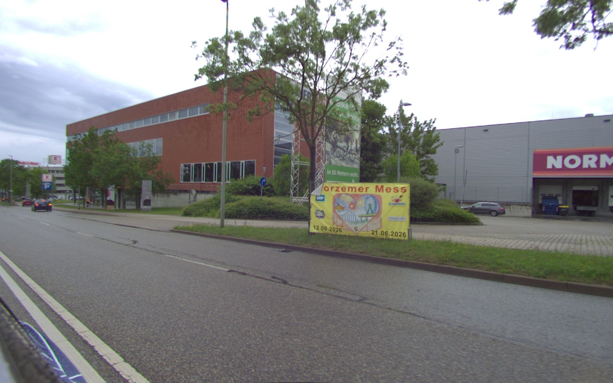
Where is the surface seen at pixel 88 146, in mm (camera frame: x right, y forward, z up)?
(-29509, 44138, 5958)

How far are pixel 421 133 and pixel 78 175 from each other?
43974mm

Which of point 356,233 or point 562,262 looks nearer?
point 562,262

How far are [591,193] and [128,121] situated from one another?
78089 mm

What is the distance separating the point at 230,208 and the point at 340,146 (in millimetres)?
8591

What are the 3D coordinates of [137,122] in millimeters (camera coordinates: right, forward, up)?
(-27294, 53028, 11068)

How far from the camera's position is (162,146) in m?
48.0

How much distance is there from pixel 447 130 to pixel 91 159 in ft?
166

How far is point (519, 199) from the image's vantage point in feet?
145

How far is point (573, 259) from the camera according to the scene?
6755mm

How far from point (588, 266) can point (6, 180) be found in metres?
96.5

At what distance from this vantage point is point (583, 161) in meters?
40.1

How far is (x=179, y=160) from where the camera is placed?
4521 centimetres

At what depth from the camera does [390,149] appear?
3124cm

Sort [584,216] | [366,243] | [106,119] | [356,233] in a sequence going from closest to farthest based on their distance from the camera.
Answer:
1. [366,243]
2. [356,233]
3. [584,216]
4. [106,119]

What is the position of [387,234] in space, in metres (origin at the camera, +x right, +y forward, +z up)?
(2.73, 10.17, -1.35)

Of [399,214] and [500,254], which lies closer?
[500,254]

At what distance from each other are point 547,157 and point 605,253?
4345 centimetres

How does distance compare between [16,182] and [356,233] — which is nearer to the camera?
[356,233]

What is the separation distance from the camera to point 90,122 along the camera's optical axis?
212 ft

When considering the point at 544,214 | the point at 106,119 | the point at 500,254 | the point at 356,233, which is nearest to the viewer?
the point at 500,254

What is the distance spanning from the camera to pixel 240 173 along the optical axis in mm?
44201

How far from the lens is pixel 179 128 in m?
45.4
